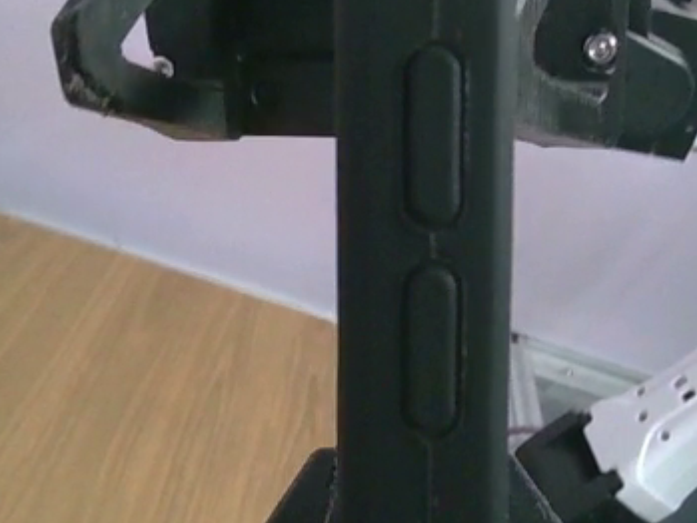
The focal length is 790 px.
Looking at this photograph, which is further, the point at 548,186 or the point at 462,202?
the point at 548,186

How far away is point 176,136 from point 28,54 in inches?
22.90

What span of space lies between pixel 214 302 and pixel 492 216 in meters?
0.659

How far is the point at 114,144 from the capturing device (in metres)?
0.729

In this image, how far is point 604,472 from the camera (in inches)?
17.88

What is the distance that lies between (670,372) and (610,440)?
0.053m

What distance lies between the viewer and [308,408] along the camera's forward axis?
637 millimetres

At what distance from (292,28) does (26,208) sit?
25.32 inches

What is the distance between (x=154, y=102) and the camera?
0.157 m

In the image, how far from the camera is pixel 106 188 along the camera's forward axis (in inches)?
29.71

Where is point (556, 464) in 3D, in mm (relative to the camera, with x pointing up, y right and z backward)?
(-123, 127, -477)

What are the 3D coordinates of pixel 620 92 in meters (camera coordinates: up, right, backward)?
(0.040, 0.064, -0.178)

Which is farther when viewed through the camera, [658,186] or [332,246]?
[332,246]

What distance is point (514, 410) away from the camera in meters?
0.713

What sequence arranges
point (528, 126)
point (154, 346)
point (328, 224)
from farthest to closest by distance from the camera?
1. point (328, 224)
2. point (154, 346)
3. point (528, 126)

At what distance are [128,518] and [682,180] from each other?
539mm

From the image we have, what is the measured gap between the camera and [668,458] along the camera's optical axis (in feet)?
1.432

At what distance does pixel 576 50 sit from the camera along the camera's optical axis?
17.2cm

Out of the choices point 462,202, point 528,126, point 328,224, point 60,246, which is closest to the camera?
point 462,202

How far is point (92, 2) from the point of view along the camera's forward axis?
13.4cm

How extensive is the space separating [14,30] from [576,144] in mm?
630

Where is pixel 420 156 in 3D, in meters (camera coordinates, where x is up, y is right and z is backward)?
(0.007, 0.005, -0.054)
